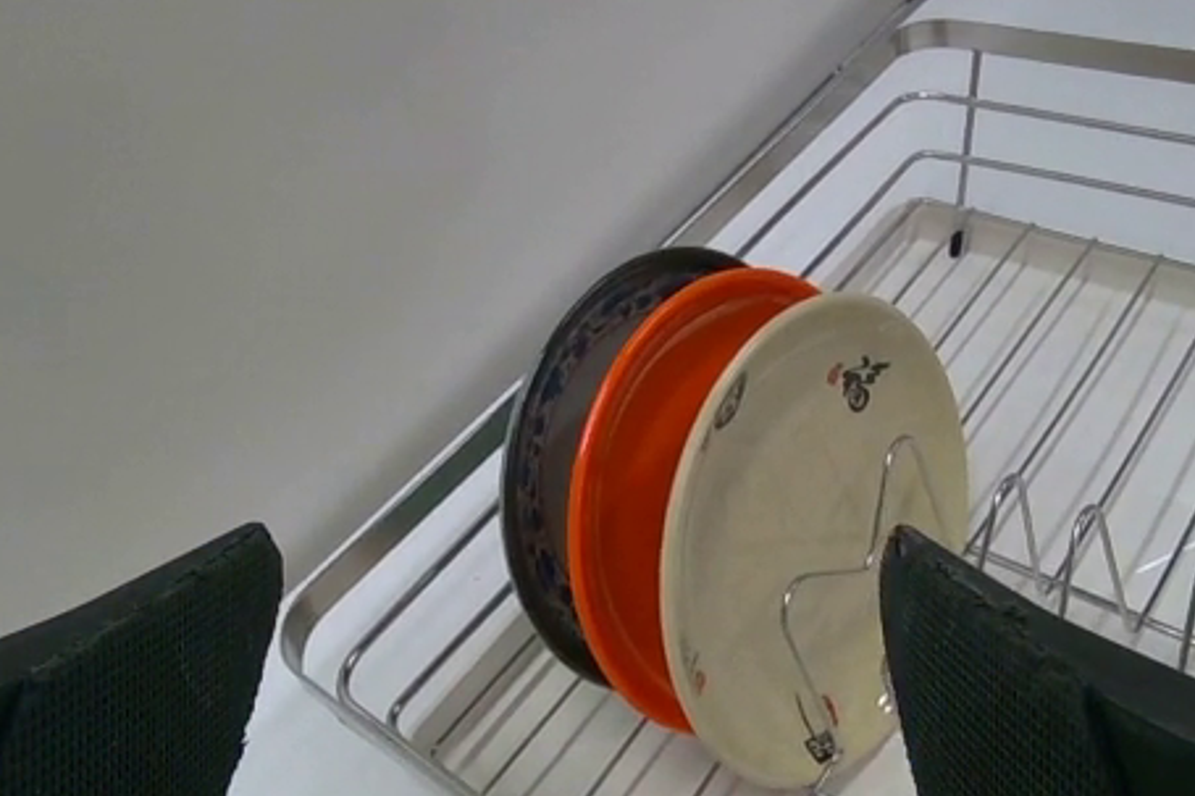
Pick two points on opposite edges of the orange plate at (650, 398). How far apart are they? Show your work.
True size ≈ 12.5 cm
Opposite edges: (607, 673), (727, 270)
Apparent size = √((727 - 607)² + (673 - 270)²) = 420 px
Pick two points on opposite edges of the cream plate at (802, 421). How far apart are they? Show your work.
True size ≈ 14.7 cm
Opposite edges: (727, 763), (889, 307)
Apparent size = √((889 - 727)² + (763 - 307)²) = 484 px
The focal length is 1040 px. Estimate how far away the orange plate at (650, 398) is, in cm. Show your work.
Distance from the camera = focal length × true size / apparent size = 1040 × 12.5 / 420 = 31.0 cm
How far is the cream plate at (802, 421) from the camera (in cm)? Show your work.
Distance from the camera = focal length × true size / apparent size = 1040 × 14.7 / 484 = 31.6 cm
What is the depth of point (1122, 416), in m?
0.435
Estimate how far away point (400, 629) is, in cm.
45.8
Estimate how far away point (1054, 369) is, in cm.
46.1
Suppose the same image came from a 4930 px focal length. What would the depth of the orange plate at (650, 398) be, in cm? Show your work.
Distance from the camera = focal length × true size / apparent size = 4930 × 12.5 / 420 = 146.7 cm
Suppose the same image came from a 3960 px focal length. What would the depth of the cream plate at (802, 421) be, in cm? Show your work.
Distance from the camera = focal length × true size / apparent size = 3960 × 14.7 / 484 = 120.3 cm
